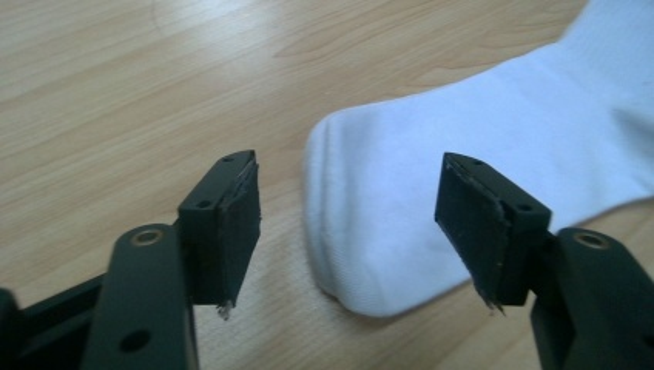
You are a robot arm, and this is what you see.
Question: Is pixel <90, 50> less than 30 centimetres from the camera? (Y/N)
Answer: Y

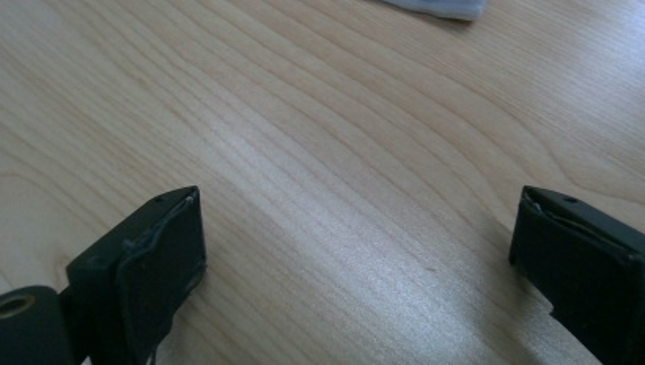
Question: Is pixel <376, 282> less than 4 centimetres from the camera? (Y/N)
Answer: N

